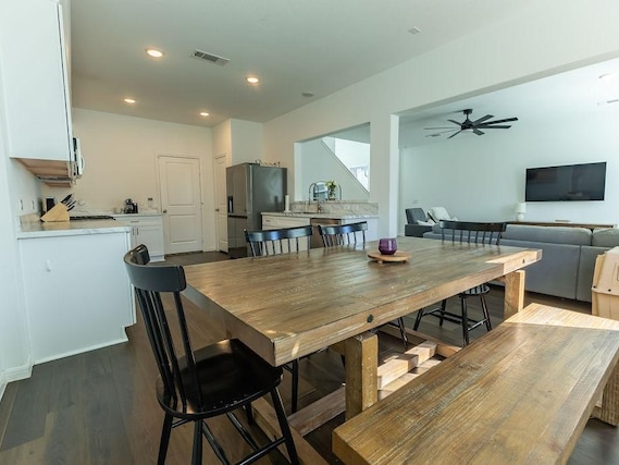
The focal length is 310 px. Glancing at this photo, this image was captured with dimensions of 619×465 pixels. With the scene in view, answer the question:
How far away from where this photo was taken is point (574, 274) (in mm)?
3179

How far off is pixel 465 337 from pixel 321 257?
122 cm

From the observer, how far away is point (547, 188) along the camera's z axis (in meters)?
6.49

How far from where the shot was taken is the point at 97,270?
94.5 inches

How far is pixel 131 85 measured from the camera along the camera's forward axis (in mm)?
4402

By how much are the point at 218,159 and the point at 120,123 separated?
1888 mm

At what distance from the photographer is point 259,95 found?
481 centimetres

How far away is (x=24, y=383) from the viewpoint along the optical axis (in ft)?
6.36

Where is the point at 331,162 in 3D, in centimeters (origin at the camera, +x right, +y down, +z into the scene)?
(50, -159, 707)

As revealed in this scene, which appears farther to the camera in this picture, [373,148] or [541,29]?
[373,148]

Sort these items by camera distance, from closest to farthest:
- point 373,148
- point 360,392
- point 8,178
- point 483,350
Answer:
1. point 360,392
2. point 483,350
3. point 8,178
4. point 373,148

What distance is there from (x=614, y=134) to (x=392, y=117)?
4923 millimetres

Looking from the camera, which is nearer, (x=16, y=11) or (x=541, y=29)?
(x=16, y=11)

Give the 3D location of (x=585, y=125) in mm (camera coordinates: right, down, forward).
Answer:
(5361, -2071, 5997)

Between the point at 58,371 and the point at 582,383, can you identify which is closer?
the point at 582,383

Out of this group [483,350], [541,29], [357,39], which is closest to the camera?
[483,350]

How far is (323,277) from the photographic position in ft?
4.66

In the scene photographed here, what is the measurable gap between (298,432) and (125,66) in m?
4.39

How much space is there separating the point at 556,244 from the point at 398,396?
3.32 meters

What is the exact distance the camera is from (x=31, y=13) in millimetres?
2007

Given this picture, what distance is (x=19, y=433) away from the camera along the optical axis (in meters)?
1.53

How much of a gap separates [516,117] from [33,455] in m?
7.84

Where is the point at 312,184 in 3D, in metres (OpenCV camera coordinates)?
(0.07, -0.97, 6.28)
